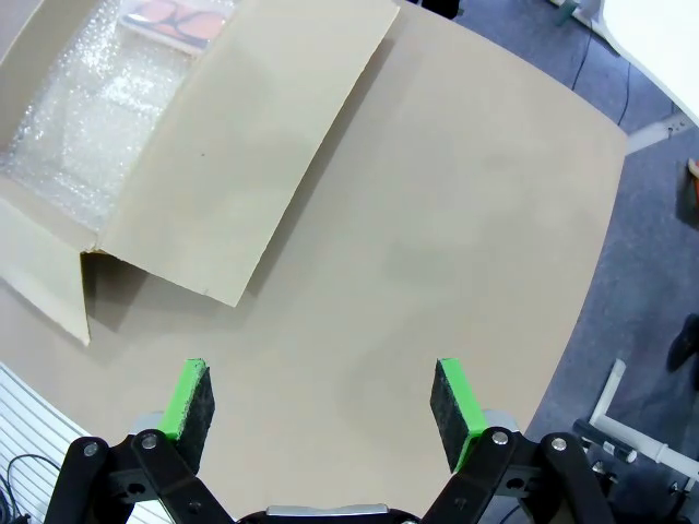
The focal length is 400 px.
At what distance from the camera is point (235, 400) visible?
0.358m

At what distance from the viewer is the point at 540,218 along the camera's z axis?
379mm

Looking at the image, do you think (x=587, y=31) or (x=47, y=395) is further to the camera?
(x=587, y=31)

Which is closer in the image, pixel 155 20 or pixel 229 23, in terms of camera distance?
pixel 229 23

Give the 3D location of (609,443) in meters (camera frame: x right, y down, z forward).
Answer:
(0.881, 0.592, 1.041)

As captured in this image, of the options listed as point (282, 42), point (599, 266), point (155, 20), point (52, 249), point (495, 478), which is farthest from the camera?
point (599, 266)

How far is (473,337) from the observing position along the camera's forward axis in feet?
1.219

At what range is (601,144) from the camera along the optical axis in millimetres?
388

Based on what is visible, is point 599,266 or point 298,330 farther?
point 599,266

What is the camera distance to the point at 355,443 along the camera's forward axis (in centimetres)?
36.3

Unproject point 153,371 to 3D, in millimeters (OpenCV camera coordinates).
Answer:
(-198, 103, 354)

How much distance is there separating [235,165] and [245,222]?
0.156 ft

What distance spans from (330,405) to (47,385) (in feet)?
1.085

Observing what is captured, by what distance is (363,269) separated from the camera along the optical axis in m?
0.367

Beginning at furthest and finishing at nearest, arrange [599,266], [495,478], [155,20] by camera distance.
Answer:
[599,266], [155,20], [495,478]

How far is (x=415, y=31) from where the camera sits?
1.240ft

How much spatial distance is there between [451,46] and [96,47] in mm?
418

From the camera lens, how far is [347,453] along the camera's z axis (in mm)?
362

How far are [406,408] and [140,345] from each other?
273mm

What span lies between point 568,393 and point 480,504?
1503mm

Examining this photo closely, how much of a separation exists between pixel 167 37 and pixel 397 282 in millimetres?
349

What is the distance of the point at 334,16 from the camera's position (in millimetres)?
310

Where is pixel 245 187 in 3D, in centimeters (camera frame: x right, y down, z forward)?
(-8.5, -6.7, 30.8)
